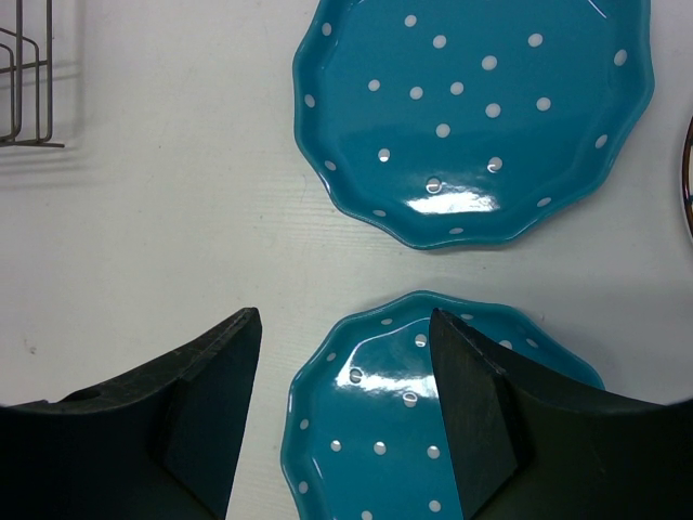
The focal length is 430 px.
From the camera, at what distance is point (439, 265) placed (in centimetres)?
26.2

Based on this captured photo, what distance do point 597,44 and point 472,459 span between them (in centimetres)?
22.9

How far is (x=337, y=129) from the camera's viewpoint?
273 millimetres

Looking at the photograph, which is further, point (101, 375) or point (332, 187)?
point (101, 375)

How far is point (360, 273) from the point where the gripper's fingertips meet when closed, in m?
0.130

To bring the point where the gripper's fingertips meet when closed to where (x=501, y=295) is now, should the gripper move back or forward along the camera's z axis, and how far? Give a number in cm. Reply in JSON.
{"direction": "forward", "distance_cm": 10.1}

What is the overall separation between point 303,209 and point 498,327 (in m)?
0.144

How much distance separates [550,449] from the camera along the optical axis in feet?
0.198

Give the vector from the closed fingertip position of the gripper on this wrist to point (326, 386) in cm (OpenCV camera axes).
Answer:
(-1.1, 6.2, 12.6)

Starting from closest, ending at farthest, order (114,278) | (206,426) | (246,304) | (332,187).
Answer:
(206,426)
(332,187)
(246,304)
(114,278)

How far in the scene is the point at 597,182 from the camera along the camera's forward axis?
8.42 inches

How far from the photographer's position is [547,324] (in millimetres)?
242

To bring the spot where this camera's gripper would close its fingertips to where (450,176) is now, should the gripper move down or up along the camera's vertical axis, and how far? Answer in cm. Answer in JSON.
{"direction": "up", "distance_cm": 6.9}

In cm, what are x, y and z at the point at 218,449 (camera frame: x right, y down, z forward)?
(-3.0, 4.6, 10.3)

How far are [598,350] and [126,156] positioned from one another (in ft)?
1.176

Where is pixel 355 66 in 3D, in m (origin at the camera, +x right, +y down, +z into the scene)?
(0.008, -0.121, 0.269)

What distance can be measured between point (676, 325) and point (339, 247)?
19.3cm

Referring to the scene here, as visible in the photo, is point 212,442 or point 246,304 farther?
point 246,304

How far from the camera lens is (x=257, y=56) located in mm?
302

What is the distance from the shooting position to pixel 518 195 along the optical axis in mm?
239

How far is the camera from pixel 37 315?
0.374 metres

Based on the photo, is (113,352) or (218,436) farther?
(113,352)

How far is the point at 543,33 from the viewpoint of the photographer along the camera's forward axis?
0.766 ft

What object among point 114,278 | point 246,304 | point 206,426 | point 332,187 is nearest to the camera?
point 206,426

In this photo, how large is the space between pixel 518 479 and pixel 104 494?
0.065 m

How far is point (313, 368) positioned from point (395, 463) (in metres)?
0.077

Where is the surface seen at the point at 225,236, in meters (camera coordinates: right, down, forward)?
(-0.085, -0.016, 0.311)
